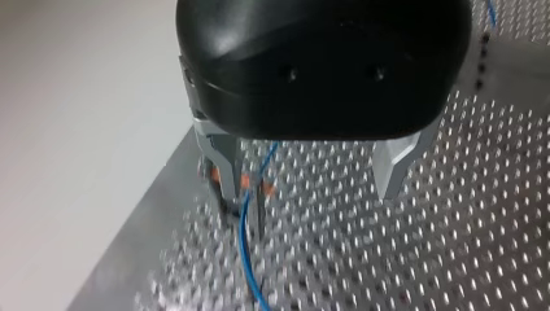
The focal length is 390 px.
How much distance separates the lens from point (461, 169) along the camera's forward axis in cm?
39.8

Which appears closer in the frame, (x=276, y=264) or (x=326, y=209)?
(x=276, y=264)

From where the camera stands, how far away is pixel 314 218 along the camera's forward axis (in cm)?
36.8

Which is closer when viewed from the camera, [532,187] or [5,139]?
[532,187]

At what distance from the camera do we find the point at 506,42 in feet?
1.653

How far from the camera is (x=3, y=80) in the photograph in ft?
1.618

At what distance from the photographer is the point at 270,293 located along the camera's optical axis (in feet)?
1.079

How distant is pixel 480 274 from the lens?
33.5 cm

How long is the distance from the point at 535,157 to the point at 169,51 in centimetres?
44.7

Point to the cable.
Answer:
[243,250]

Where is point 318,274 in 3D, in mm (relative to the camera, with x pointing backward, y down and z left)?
(-337, 94, -34)

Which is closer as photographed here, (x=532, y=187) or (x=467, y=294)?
(x=467, y=294)

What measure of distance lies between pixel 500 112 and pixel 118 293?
427mm

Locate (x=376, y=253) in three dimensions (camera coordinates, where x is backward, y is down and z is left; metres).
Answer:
(-0.347, 0.078, -0.086)

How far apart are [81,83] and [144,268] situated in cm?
27.3

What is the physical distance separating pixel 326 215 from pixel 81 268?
225 millimetres

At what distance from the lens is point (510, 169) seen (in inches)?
15.57

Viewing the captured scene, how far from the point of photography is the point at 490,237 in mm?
354
